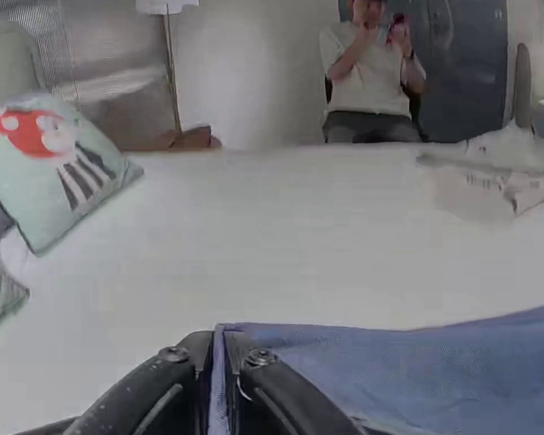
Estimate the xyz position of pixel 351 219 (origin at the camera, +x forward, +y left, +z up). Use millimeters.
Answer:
(592, -148, -5)

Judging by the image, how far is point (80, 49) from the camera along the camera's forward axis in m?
1.268

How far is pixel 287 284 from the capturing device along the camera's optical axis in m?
0.453

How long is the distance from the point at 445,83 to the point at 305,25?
117.9cm

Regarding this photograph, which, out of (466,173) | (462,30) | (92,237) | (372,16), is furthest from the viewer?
(462,30)

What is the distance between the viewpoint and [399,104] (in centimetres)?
126.8

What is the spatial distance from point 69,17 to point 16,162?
1.143 metres

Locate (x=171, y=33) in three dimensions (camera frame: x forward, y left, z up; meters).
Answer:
(2.106, 0.731, 1.409)

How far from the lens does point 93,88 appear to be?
141.3 cm

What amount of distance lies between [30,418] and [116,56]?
6.262 feet

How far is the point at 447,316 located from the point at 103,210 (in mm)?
713

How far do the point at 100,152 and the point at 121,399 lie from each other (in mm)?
815

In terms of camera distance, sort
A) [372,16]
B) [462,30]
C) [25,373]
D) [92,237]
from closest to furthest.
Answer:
[25,373]
[92,237]
[372,16]
[462,30]

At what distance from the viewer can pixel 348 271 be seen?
0.467 meters

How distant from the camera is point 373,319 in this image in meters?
0.383

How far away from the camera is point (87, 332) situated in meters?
0.370

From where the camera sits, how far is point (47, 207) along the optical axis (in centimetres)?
56.5

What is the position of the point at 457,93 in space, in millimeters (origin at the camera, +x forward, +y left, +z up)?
(2216, -1518, 958)

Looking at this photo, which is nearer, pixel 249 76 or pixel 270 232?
pixel 270 232

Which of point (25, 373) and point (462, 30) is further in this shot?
point (462, 30)

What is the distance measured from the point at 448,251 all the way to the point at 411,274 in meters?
0.096

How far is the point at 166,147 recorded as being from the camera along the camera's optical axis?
1.452m

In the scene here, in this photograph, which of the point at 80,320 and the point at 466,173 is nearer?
the point at 80,320
